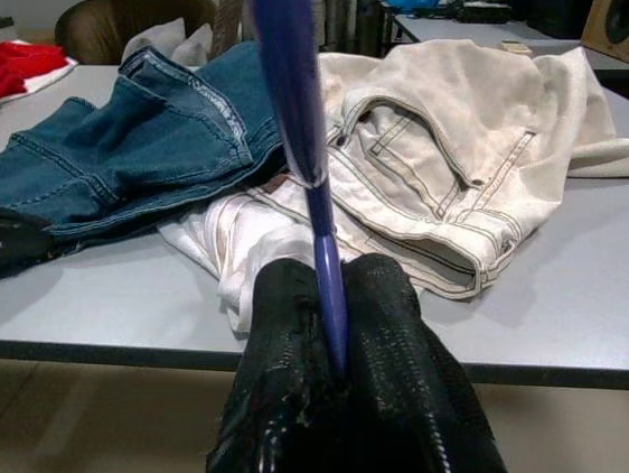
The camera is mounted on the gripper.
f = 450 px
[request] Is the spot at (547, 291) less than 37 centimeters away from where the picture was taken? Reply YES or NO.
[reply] YES.
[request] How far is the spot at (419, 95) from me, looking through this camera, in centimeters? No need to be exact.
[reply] About 34 centimeters.
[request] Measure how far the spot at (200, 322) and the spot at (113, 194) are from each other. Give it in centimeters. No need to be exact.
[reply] About 13 centimeters.
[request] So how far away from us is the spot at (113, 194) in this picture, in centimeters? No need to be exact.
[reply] About 32 centimeters.
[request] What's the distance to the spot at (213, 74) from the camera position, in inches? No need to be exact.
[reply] About 17 inches.
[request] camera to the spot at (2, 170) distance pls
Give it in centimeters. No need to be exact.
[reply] About 37 centimeters.
